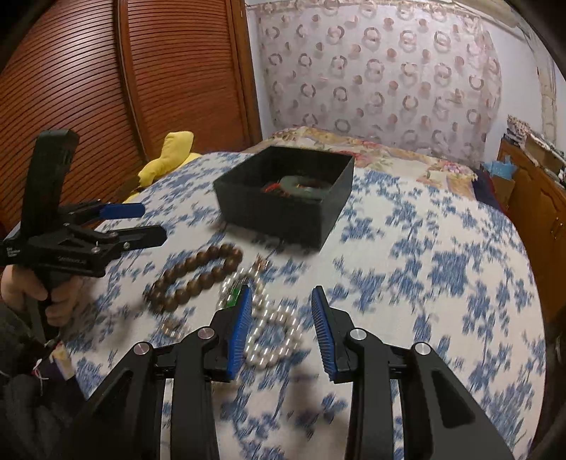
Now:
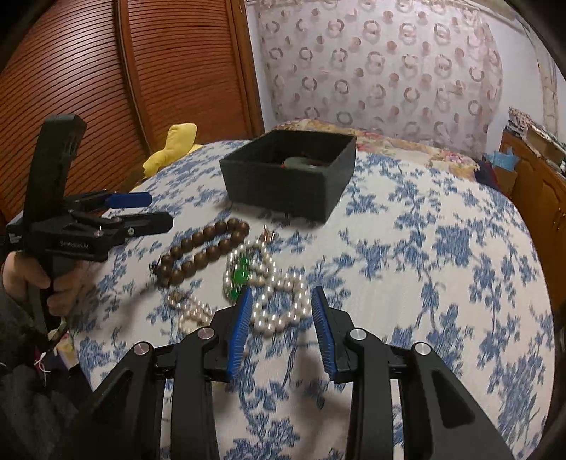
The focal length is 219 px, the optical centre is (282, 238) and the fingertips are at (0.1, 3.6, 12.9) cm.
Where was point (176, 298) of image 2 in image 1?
[171, 326]
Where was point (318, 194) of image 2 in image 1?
[314, 221]
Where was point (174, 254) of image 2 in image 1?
[168, 279]
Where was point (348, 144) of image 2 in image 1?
[345, 168]
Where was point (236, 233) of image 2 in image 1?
[230, 260]
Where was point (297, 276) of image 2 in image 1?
[290, 310]
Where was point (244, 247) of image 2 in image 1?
[237, 275]
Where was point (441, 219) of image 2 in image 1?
[438, 244]
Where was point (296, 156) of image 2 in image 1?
[292, 175]
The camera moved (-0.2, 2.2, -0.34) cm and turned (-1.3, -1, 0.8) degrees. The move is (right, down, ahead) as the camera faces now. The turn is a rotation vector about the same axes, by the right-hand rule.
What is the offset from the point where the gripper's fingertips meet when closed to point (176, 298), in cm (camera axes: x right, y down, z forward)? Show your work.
In image 1: (171, 326)
Lens distortion: too large to triangulate
Depth: about 16.8 cm
Right of the camera: about -9.1 cm
Down from the camera: about 5.2 cm
Offset = (right, down, depth) - fingertips = (-9.1, 5.2, 16.8) - (0.1, 3.6, 12.9) = (-9.2, 1.6, 3.9) cm
Would closing now pinch that exact spot? no
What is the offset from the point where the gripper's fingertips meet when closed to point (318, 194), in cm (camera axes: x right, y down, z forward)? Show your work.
In image 1: (314, 221)
Lens distortion: too large to triangulate
Depth: about 19.7 cm
Right of the camera: about 3.4 cm
Down from the camera: about -4.1 cm
Offset = (right, down, depth) - fingertips = (3.4, -4.1, 19.7) - (0.1, 3.6, 12.9) = (3.3, -7.7, 6.8) cm
Would closing now pinch that exact spot? no
